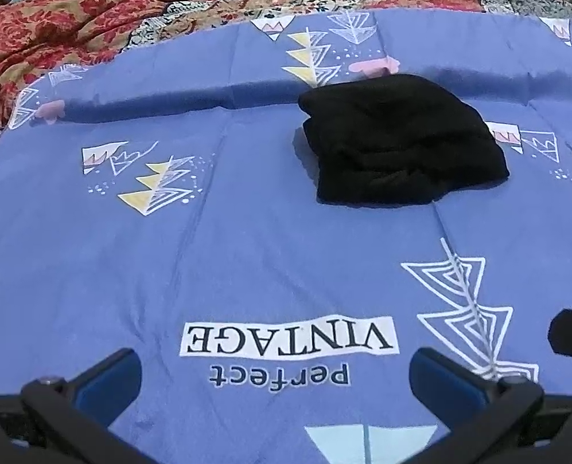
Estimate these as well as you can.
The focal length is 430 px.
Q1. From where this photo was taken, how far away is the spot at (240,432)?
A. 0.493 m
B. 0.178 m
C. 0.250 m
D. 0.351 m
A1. C

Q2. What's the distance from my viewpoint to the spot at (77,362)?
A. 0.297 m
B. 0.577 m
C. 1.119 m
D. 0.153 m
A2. A

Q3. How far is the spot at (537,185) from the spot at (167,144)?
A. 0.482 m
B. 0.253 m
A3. A

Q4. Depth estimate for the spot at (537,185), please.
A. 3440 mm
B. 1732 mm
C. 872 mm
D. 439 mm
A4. D

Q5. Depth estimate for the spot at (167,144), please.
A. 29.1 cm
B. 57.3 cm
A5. B

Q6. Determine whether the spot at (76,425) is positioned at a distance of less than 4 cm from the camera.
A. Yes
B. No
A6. B

